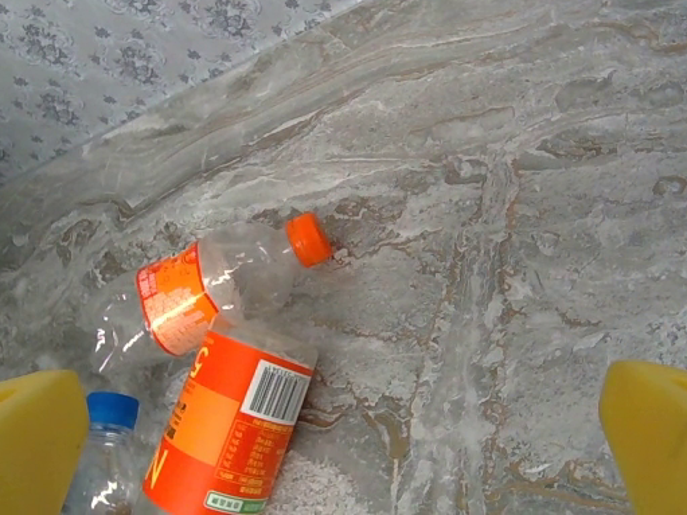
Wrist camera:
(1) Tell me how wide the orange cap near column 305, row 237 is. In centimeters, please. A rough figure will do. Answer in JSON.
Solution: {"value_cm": 2}
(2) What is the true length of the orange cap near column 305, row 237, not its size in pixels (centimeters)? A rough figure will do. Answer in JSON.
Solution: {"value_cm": 3}
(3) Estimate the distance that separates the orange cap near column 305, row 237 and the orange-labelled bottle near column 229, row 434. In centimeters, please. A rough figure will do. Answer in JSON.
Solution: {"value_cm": 11}
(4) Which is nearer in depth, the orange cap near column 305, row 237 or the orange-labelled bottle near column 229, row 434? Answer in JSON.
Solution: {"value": "orange-labelled bottle"}
